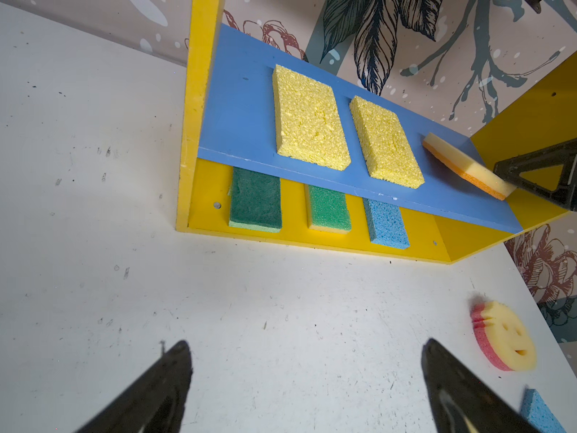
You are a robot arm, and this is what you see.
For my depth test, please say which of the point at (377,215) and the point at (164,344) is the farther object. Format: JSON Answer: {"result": "point at (377,215)"}
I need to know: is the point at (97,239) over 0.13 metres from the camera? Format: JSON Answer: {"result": true}
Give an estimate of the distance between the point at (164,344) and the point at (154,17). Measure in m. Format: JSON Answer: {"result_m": 0.486}
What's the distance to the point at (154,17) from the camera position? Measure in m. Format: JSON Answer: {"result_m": 0.430}
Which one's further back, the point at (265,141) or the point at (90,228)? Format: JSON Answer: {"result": "point at (90,228)"}
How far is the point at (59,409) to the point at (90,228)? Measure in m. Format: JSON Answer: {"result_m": 0.150}
